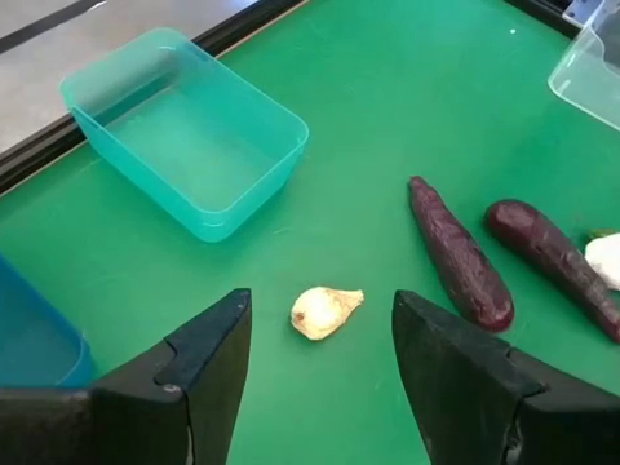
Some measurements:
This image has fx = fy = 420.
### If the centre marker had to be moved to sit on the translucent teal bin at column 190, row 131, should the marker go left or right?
left

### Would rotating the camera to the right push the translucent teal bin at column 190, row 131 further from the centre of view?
yes

